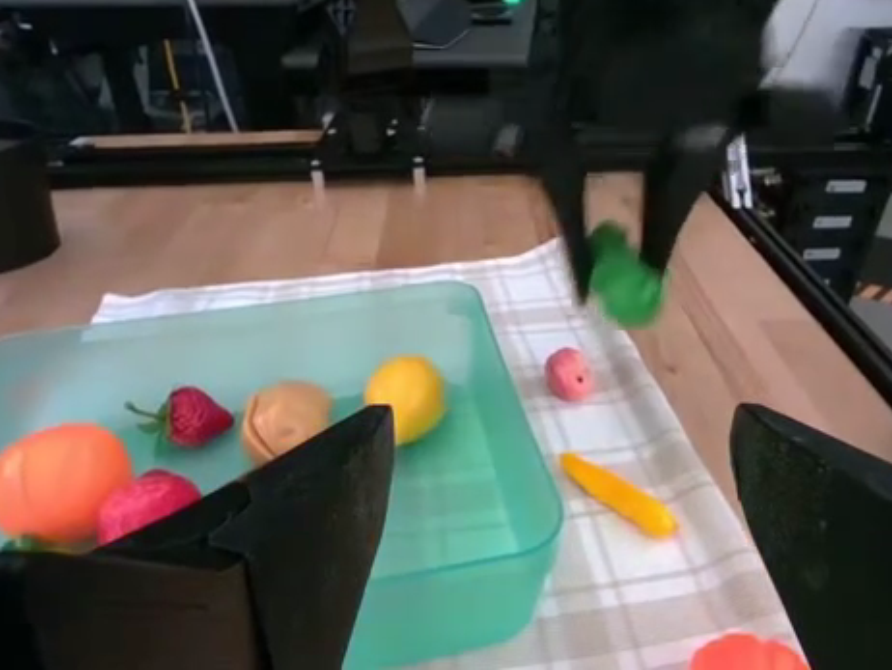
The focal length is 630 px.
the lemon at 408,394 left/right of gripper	left
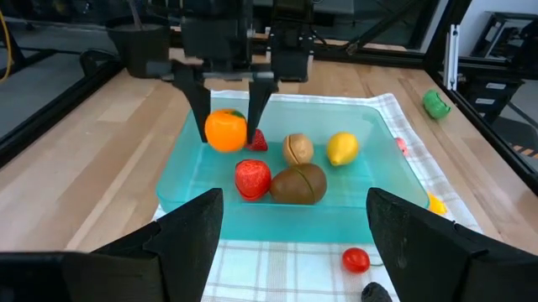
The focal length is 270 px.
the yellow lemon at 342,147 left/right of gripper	right
